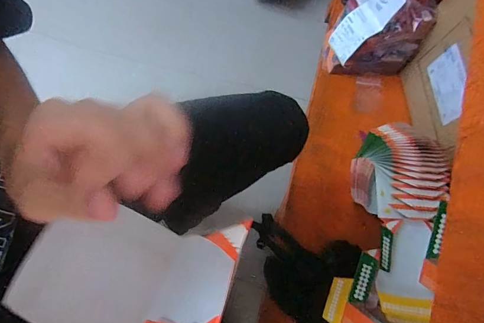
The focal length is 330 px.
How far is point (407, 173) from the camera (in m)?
0.678
